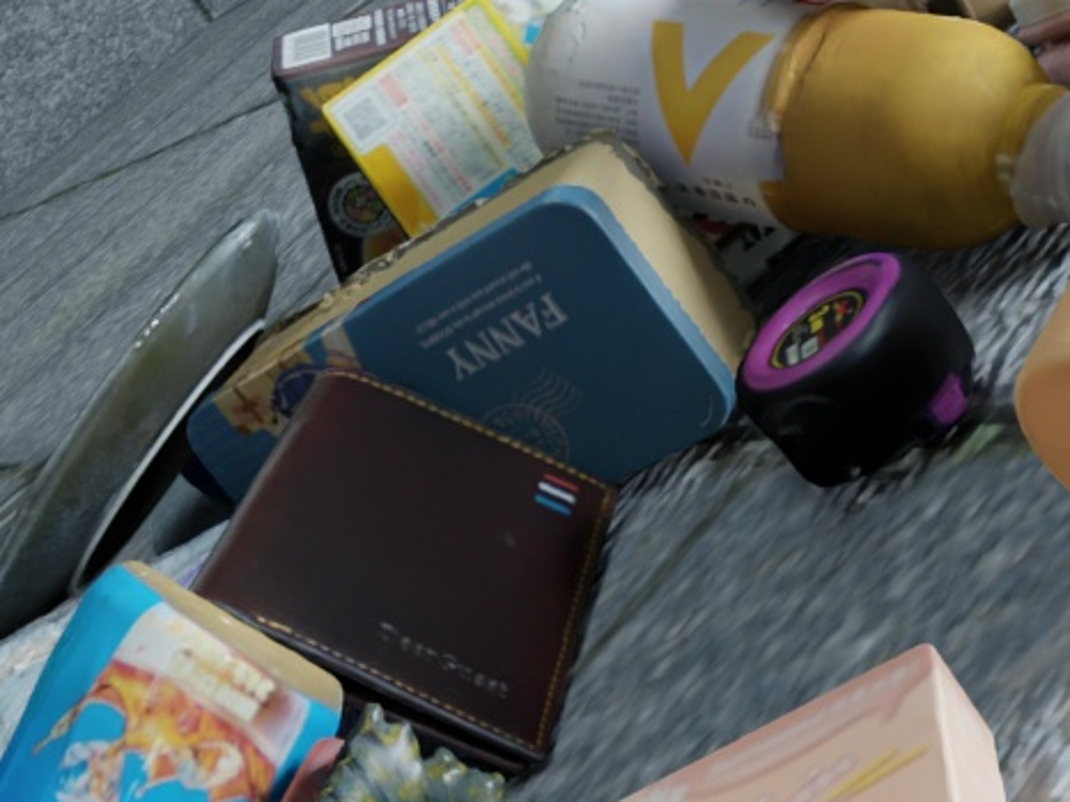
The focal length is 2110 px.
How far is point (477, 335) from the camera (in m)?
0.61
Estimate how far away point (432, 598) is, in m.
0.55
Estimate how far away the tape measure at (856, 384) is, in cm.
53.1
